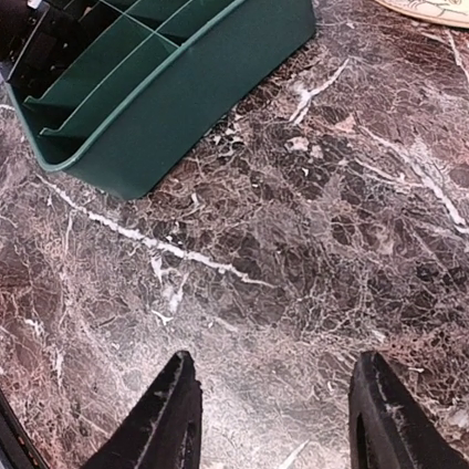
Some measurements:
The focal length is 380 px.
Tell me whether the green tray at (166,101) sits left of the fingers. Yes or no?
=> yes
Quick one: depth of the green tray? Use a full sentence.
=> The green tray appears at a camera distance of 22.1 centimetres.
